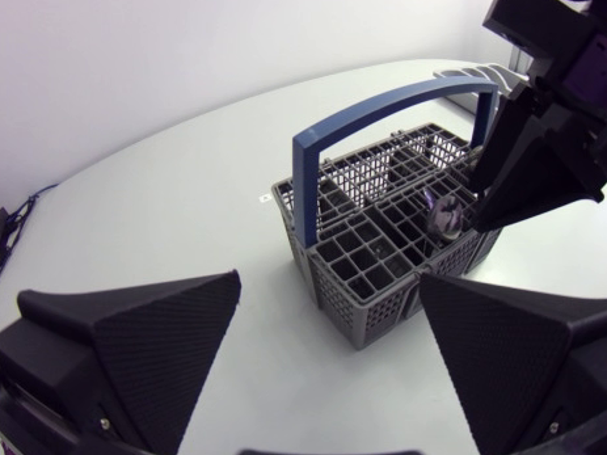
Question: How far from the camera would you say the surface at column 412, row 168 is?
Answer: approximately 288 mm

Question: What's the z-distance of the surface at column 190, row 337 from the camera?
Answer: approximately 74 mm

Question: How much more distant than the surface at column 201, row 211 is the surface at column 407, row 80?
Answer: approximately 242 mm

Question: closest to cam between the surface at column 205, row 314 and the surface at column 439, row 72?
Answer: the surface at column 205, row 314

